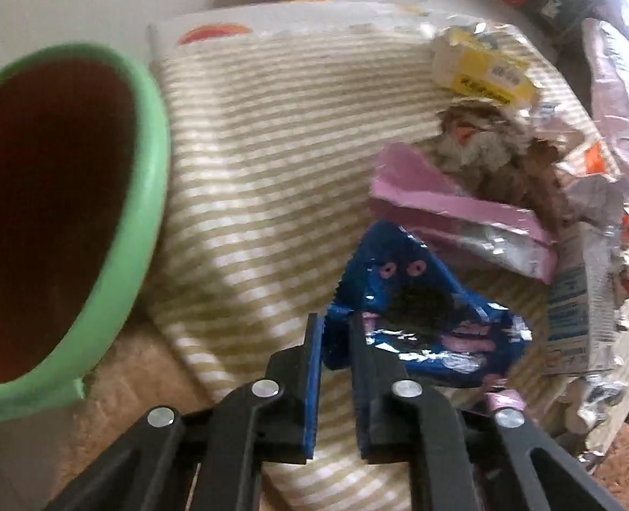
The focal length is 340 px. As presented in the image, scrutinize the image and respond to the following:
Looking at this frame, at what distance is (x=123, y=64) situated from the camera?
15.0 centimetres

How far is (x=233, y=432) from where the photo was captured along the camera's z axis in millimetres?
63

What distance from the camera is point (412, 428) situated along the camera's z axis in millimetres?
67

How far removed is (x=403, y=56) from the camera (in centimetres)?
26.0

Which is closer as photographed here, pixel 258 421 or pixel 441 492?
pixel 441 492

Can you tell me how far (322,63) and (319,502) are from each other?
11.33 inches

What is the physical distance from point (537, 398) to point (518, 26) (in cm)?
214.3

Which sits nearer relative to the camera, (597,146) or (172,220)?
(172,220)

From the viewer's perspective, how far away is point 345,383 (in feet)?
0.525

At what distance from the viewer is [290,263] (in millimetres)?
177

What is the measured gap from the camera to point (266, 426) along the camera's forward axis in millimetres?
71

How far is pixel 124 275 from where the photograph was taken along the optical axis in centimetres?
13.2

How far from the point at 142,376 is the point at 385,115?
9.12 inches

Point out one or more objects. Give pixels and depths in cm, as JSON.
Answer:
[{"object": "yellow box", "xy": [480, 67], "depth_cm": 22.5}, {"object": "shiny blue snack wrapper", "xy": [420, 307], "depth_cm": 12.6}, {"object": "pink carton", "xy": [442, 202], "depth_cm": 16.4}, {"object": "striped cloth", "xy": [278, 121], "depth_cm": 20.6}]

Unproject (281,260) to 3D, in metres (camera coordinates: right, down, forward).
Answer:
(-0.018, 0.003, 0.176)

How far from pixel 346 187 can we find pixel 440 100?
13.7 cm

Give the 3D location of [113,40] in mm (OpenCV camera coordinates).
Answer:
(-312, -319, 358)

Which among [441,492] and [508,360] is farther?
[508,360]
